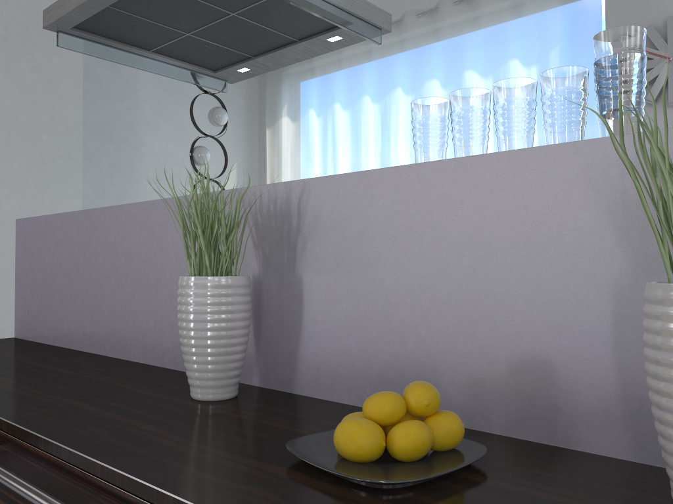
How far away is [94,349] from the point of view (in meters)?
1.78

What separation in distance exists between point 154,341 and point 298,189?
2.15 feet

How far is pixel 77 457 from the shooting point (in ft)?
2.73

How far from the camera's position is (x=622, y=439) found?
80cm

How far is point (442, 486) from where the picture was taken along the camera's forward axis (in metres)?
0.70

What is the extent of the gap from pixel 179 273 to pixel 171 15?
1143 millimetres

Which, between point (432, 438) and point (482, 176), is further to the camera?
point (482, 176)

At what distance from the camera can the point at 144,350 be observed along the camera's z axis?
1595mm

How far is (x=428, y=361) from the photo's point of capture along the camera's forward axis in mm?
1001

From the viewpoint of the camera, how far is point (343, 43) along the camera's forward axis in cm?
238

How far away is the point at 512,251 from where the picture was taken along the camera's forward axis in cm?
91

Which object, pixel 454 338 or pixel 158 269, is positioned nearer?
pixel 454 338

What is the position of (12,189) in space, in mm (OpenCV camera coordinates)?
(-1841, -353, 3316)

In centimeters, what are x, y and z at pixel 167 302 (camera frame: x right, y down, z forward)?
(-44, 13, 153)

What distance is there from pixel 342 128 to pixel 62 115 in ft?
7.48

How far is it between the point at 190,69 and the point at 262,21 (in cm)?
64

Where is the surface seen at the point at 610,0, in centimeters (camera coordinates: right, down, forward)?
(166, -153, 354)

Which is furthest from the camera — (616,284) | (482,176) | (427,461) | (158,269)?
(158,269)

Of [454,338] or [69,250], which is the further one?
[69,250]

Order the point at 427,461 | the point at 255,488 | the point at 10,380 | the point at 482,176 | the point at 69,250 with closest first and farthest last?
the point at 255,488
the point at 427,461
the point at 482,176
the point at 10,380
the point at 69,250

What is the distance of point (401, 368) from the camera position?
40.8 inches

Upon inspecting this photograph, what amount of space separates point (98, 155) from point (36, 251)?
276cm

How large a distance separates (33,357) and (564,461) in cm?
150
